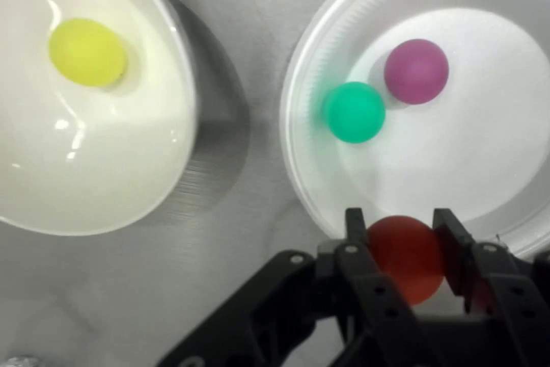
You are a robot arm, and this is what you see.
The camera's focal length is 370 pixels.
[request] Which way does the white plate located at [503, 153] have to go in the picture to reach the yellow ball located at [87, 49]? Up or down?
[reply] Up
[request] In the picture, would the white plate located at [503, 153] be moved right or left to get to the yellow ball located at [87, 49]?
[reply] Left
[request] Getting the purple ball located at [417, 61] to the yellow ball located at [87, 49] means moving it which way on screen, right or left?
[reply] Left
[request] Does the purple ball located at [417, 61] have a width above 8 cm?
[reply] Nope
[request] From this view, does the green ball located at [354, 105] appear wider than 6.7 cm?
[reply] Nope
